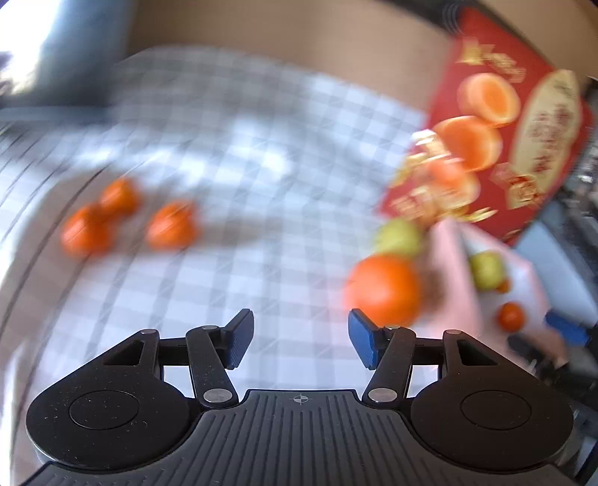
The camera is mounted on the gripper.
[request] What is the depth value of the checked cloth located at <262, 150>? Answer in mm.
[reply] I'd estimate 330 millimeters.
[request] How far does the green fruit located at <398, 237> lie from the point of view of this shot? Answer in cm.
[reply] 29.9 centimeters from the camera.
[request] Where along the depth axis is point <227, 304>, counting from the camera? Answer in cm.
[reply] Close to 23.1 centimeters.
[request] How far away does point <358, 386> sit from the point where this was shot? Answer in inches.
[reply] Its depth is about 8.2 inches.
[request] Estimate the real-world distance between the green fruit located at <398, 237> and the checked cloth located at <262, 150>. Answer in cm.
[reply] Somewhere around 19.4 centimeters.
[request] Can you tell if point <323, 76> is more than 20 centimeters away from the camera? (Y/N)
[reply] Y
